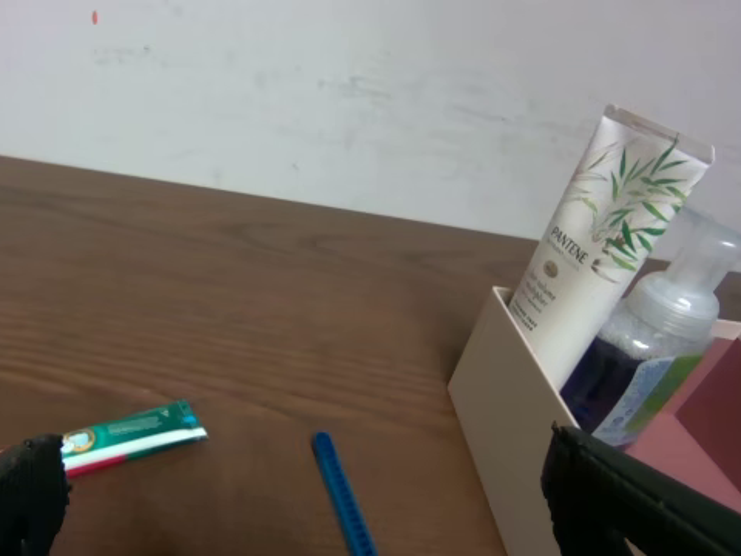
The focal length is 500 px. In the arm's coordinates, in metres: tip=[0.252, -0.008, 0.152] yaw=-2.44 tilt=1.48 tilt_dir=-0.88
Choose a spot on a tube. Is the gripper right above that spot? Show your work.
Tube: pixel (642, 164)
Where the gripper would land: below the image
Offset right in the image ≈ 0.159 m
Offset up in the image ≈ 0.167 m
Image right, in the arm's axes = (cos(yaw), sin(yaw)) = (cos(-2.44), sin(-2.44)) = (-0.764, -0.645)
Image up, in the arm's axes = (-sin(yaw), cos(yaw)) = (0.645, -0.764)
Move = offset right × image right + offset up × image up = 0.159 × (-0.764, -0.645) + 0.167 × (0.645, -0.764) = (-0.014, -0.230) m
Goal = tip + move = (0.252, -0.008) + (-0.014, -0.230) = (0.238, -0.238) m
Distance to move = √((-0.014)² + (-0.230)²) = 0.230 m
Lined up (within 0.02 m)? 0.230 ≥ 0.02, so no
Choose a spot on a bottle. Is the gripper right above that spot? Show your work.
Bottle: pixel (639, 360)
Where the gripper would land: below the image
Offset right in the image ≈ 0.210 m
Offset up in the image ≈ 0.154 m
Image right, in the arm's axes = (cos(yaw), sin(yaw)) = (cos(-2.44), sin(-2.44)) = (-0.764, -0.645)
Image up, in the arm's axes = (-sin(yaw), cos(yaw)) = (0.645, -0.764)
Move = offset right × image right + offset up × image up = 0.210 × (-0.764, -0.645) + 0.154 × (0.645, -0.764) = (-0.061, -0.253) m
Goal = tip + move = (0.252, -0.008) + (-0.061, -0.253) = (0.191, -0.261) m
Distance to move = √((-0.061)² + (-0.253)²) = 0.260 m
Lined up (within 0.02 m)? 0.260 ≥ 0.02, so no
